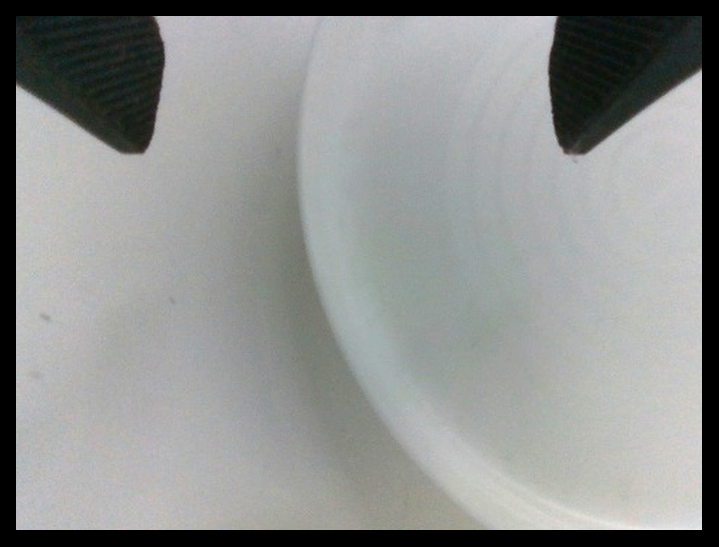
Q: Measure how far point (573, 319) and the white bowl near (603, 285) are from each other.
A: about 1.2 centimeters
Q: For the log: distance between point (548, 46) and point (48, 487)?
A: about 16.4 centimeters
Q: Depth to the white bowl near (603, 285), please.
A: about 16.2 centimeters
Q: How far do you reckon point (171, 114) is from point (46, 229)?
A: about 4.0 centimeters
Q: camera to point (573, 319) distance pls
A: about 16.0 centimeters
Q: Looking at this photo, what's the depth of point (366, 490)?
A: about 15.2 centimeters
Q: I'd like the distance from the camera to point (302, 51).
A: about 16.8 centimeters
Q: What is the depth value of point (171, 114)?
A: about 16.4 centimeters
